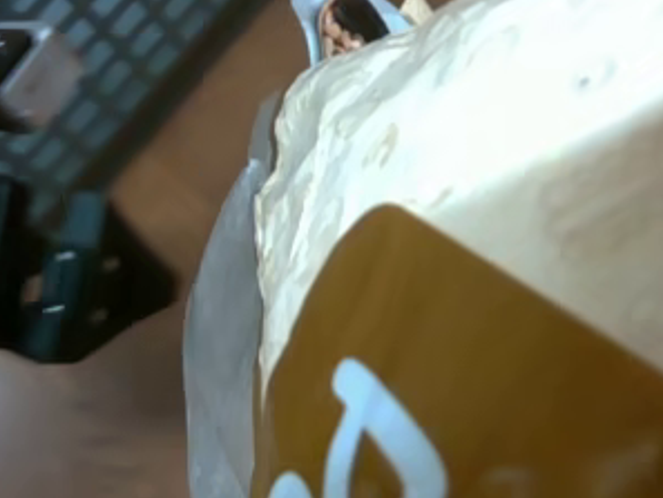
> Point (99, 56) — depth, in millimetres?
515
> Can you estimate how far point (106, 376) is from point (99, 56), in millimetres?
226
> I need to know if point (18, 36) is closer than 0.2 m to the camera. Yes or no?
No
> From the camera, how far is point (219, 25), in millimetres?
583
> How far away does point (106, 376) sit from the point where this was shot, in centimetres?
52.1
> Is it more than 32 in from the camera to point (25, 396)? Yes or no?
No
